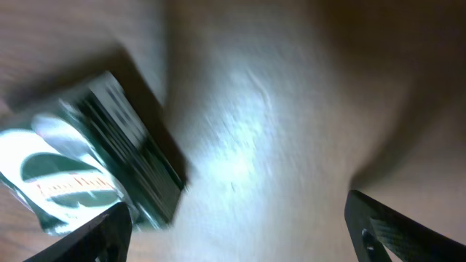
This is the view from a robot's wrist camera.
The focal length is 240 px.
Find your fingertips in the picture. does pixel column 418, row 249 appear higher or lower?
Lower
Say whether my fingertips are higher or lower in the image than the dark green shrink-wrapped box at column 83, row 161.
Lower
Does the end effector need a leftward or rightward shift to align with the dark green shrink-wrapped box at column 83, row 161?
Left
